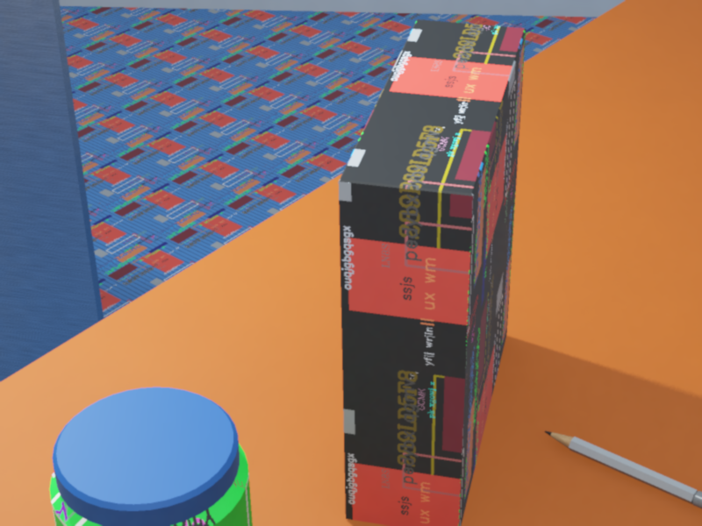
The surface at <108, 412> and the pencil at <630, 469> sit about 296 mm from each other.
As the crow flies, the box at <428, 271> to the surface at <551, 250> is 332 mm.
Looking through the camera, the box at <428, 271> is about 627 mm away.
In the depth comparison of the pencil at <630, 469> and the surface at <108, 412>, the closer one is the surface at <108, 412>.
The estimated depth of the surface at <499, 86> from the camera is 686 mm.
